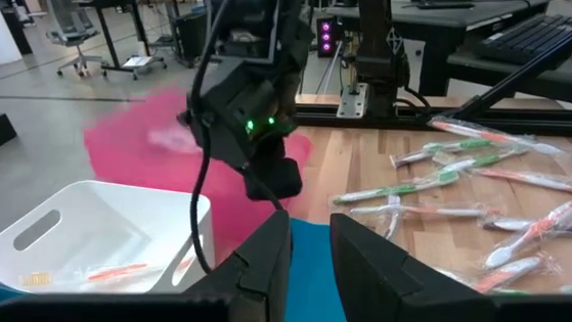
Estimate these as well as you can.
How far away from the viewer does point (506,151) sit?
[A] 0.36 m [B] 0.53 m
[B] 0.53 m
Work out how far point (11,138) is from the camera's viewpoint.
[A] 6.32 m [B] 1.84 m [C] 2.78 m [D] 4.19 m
[C] 2.78 m
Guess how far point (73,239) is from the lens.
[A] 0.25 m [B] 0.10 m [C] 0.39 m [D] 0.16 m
[C] 0.39 m
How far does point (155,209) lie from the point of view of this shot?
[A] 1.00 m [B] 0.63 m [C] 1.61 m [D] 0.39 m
[D] 0.39 m
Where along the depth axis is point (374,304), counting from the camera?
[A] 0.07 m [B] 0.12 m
[A] 0.07 m
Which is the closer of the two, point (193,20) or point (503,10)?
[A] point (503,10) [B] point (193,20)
[A] point (503,10)
